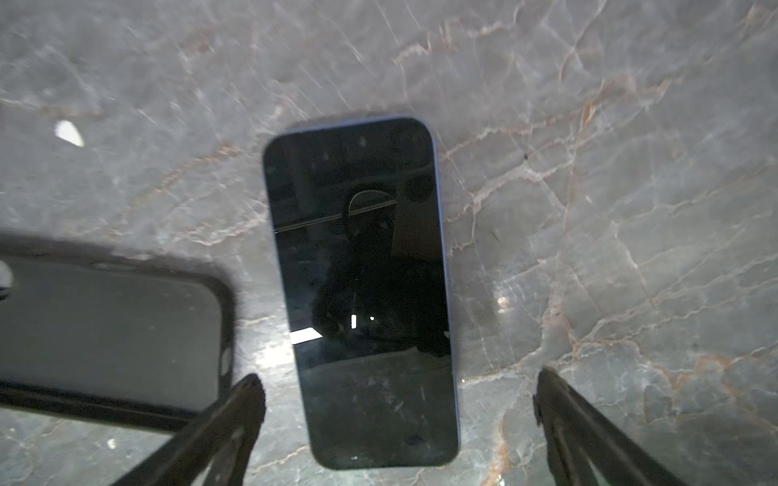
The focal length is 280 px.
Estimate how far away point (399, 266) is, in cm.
11.5
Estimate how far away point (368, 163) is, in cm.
11.0
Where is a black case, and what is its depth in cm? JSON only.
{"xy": [110, 336], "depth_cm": 13.3}
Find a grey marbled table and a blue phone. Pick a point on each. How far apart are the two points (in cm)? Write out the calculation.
Grey marbled table: pixel (610, 189), depth ≈ 11.5 cm
Blue phone: pixel (362, 295), depth ≈ 11.8 cm
Offset in the image plane ≈ 11.2 cm
Depth offset = 11.8 − 11.5 = 0.3 cm
Straight-line distance = √(offset in the image plane² + depth offset²) = √(11.2² + 0.3²) = 11.2 cm
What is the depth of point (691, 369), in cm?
12.3
